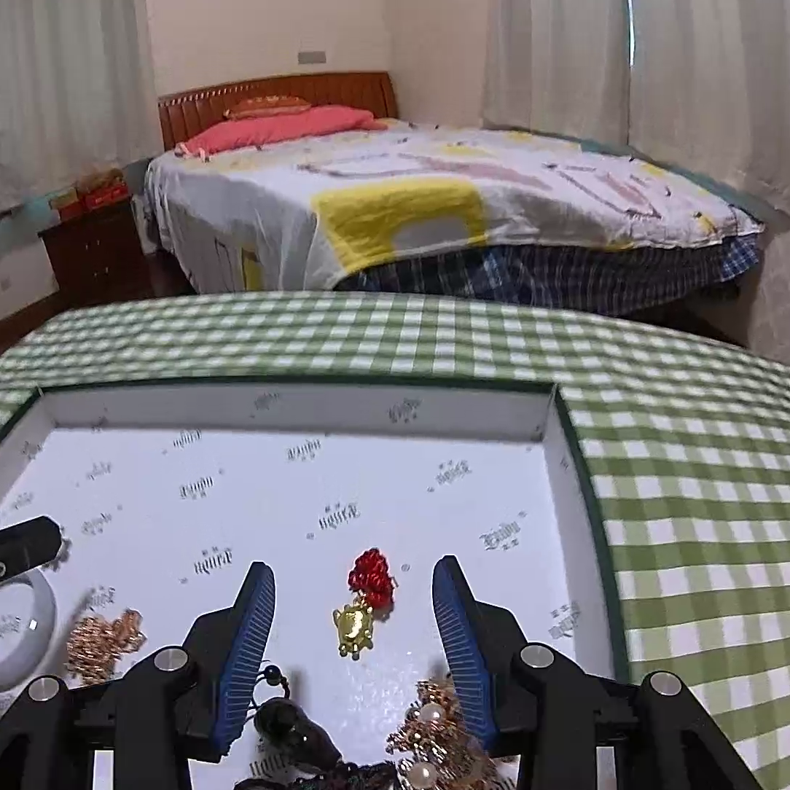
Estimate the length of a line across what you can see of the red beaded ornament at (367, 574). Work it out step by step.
True span ≈ 2.2 cm
Edges: (360, 555), (381, 609)
Span in the image = √((381 − 360)² + (609 − 555)²) = 58 px
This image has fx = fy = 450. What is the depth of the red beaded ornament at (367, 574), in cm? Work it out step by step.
Distance from the camera = focal length × true span / span in the image = 450 × 2.2 / 58 = 17.1 cm
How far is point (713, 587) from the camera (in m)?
0.15
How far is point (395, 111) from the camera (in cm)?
212.1
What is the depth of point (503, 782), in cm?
11.1
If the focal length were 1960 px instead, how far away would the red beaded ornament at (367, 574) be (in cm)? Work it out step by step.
Distance from the camera = focal length × true span / span in the image = 1960 × 2.2 / 58 = 74.3 cm
